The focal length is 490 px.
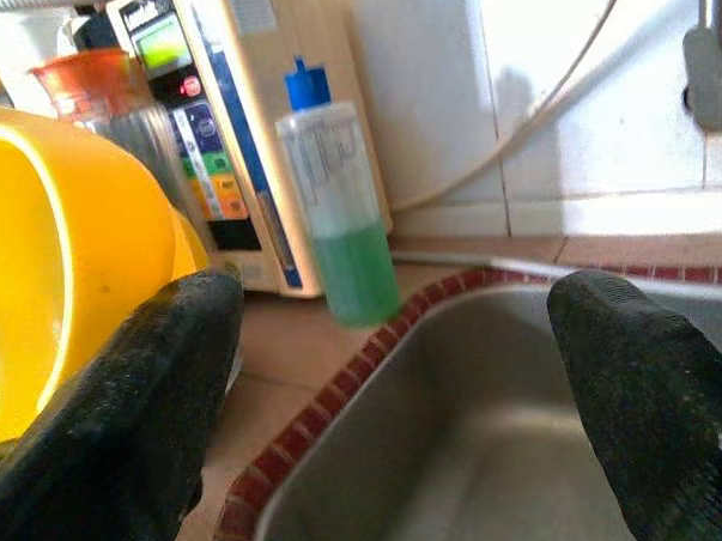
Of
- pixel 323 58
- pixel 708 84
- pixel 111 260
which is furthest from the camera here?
pixel 323 58

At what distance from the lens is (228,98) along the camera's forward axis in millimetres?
374

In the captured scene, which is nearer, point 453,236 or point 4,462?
point 4,462

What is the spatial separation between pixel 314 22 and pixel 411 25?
104mm

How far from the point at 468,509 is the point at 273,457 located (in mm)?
196

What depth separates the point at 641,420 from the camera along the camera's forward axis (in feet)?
0.226

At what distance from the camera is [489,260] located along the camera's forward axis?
44.1cm

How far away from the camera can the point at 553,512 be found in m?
0.376

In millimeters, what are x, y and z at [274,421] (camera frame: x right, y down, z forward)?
(-57, 99, 316)

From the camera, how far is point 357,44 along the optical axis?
19.46 inches

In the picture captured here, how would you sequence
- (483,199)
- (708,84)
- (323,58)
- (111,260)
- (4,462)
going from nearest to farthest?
(4,462)
(111,260)
(708,84)
(323,58)
(483,199)

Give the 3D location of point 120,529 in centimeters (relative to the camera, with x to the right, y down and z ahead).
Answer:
(-2.9, 3.1, 5.8)

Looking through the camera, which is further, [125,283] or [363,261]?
[363,261]

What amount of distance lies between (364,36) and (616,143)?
26.3 cm

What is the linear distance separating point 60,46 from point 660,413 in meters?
0.587

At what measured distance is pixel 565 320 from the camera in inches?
3.80

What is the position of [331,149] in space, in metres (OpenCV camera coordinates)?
(-0.021, -0.087, 0.345)

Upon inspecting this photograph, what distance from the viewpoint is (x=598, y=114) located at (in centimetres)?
40.6

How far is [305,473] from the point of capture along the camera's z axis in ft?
0.970

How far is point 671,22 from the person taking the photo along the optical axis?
35.3cm

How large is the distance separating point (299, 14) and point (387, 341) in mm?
277

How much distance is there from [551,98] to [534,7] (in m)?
0.075

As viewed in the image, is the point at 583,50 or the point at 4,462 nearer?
the point at 4,462
